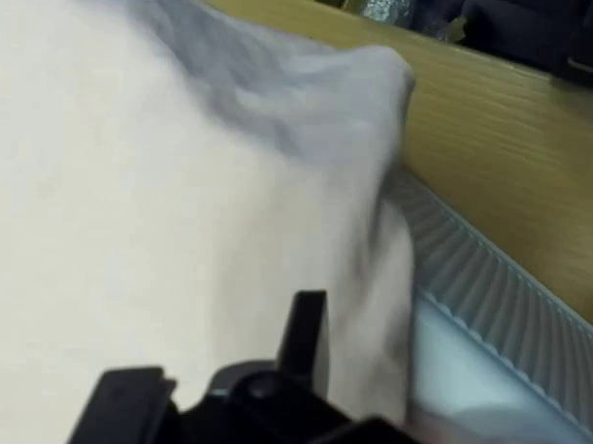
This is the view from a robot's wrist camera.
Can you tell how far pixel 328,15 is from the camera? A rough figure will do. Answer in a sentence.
The z-distance from the camera to pixel 328,15 is 0.38 m.
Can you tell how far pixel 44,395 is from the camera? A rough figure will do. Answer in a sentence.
The z-distance from the camera to pixel 44,395 is 0.23 m.
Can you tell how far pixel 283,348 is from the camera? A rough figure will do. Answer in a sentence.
The z-distance from the camera to pixel 283,348 is 0.13 m.
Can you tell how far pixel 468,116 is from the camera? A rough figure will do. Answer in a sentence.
The z-distance from the camera to pixel 468,116 is 0.36 m.
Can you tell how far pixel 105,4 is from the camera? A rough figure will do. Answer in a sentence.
The z-distance from the camera to pixel 105,4 is 0.24 m.
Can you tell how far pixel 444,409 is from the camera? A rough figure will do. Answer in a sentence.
The z-distance from the camera to pixel 444,409 is 0.21 m.
